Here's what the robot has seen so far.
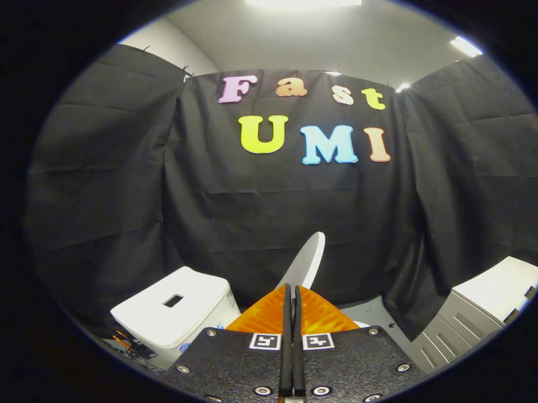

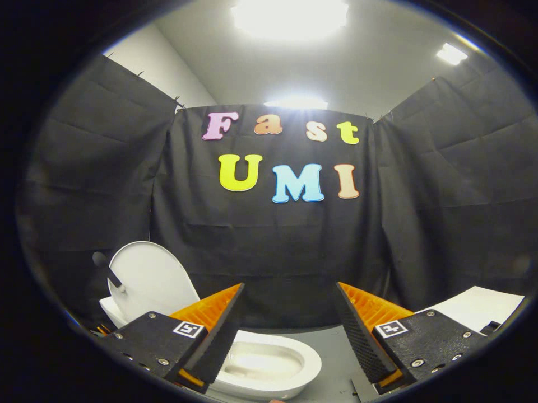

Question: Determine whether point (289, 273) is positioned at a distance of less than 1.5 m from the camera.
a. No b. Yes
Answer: b

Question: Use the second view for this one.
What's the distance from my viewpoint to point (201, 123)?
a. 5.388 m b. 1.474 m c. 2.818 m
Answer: b

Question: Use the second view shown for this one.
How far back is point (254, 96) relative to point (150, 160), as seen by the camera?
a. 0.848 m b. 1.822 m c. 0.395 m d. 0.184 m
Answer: b

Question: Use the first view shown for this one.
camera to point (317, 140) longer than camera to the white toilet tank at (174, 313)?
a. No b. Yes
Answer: b

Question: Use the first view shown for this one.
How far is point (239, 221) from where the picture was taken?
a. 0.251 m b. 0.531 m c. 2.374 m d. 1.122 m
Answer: d

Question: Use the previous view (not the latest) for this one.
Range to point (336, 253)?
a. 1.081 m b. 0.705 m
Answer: a

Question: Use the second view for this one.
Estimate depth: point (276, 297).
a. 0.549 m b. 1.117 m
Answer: b

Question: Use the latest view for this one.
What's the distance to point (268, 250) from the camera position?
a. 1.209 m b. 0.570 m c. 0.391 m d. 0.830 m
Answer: a

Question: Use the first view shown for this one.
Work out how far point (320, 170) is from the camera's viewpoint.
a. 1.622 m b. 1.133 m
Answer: b

